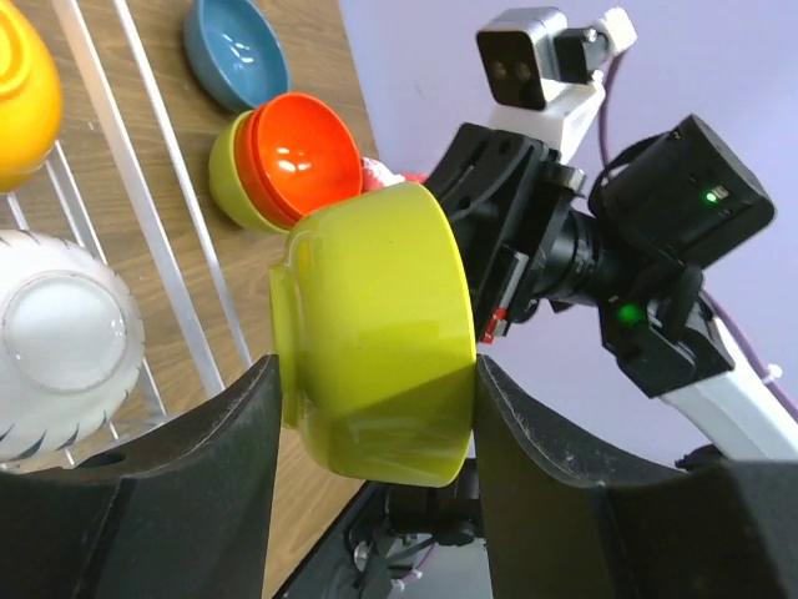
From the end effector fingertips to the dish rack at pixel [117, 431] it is 10.4 inches.
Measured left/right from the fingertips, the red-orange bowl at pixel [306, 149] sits 3.2 inches to the left.
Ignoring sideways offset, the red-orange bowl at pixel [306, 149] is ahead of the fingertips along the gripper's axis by 12.2 inches.
